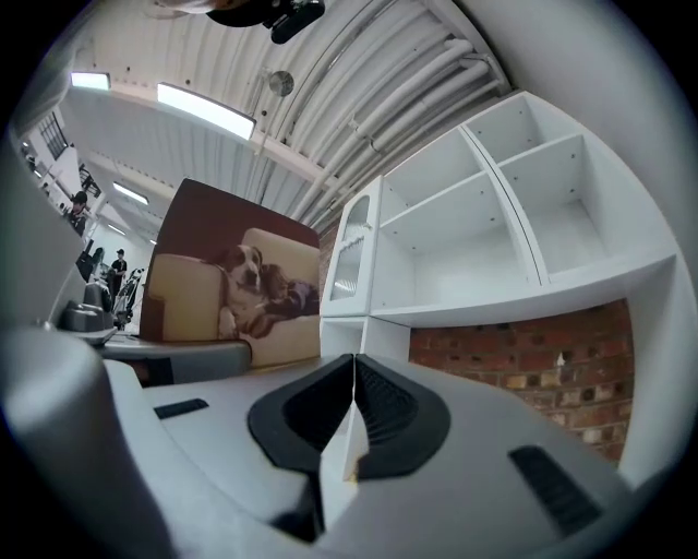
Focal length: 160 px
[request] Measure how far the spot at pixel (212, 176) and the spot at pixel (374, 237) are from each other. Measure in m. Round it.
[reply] My estimate is 2.87 m.
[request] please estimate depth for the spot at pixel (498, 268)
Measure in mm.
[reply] Somewhere near 424 mm.
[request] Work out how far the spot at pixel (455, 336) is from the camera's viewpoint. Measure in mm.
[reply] Its depth is about 515 mm.
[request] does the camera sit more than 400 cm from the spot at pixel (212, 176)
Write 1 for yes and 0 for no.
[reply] 0
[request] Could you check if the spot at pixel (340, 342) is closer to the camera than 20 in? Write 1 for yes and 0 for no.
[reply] 0
